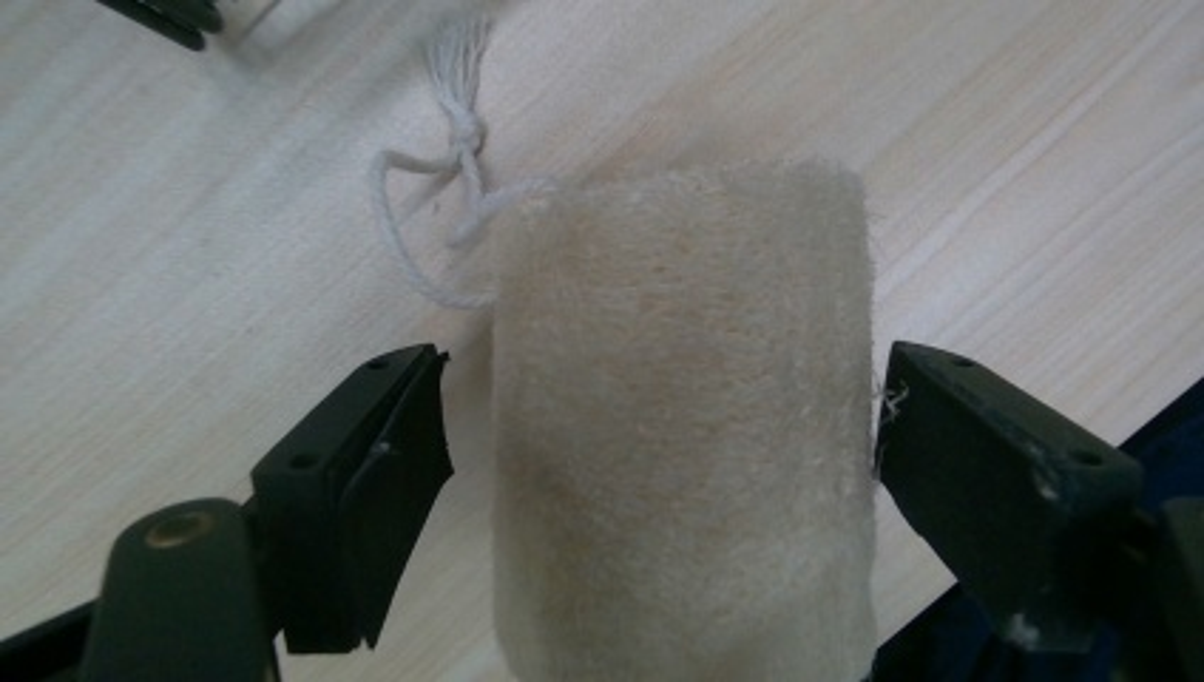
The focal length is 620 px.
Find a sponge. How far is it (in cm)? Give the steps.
Position in the image: (682, 504)
Edge pixels: (495, 421), (867, 421)
Apparent size = 867 - 495 = 372 px
Real size: about 5.2 cm
Depth = focal length * real size / apparent size = 620 * 5.2 / 372 = 8.7 cm
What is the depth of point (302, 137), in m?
0.117
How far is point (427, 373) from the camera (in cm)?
9.3
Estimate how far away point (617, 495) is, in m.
0.082
